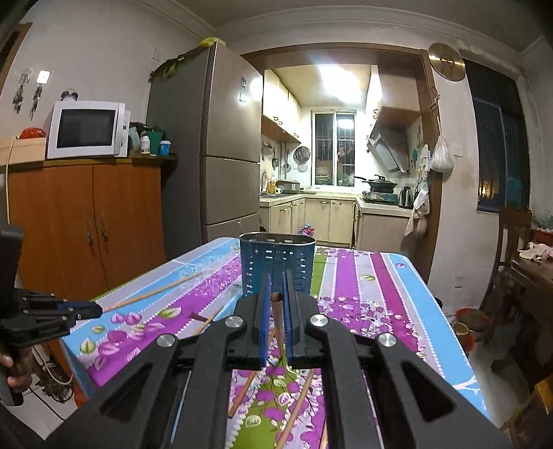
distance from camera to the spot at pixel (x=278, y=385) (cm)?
24 cm

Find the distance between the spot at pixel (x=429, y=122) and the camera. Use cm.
124 cm

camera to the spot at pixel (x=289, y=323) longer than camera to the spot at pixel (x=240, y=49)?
no

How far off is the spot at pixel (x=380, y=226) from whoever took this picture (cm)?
166 cm

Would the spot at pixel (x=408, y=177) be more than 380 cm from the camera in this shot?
no

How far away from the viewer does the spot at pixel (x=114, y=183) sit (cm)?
77 cm

